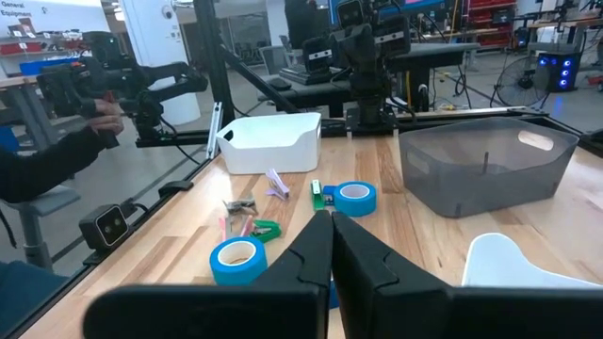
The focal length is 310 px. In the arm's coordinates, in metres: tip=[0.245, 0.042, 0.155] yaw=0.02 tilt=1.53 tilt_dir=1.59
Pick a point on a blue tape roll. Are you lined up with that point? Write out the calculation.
Blue tape roll: pixel (237, 258)
Going straight down, the gripper lands: below the picture
Offset right in the picture ~ -0.098 m
Offset up in the picture ~ 0.187 m
Picture right, in the arm's axes = (cos(yaw), sin(yaw)) = (cos(0.02), sin(0.02)) = (1.000, 0.020)
Picture up, in the arm's axes = (-sin(yaw), cos(yaw)) = (-0.020, 1.000)
Move = offset right * picture right + offset up * picture up = -0.098 * (1.000, 0.020) + 0.187 * (-0.020, 1.000) = (-0.102, 0.185) m
Target = tip + move = (0.245, 0.042) + (-0.102, 0.185) = (0.143, 0.227) m
Length of the move = sqrt((-0.102)**2 + 0.185**2) = 0.211 m
Lined up (within 0.02 m)? 0.211 >= 0.02, so no
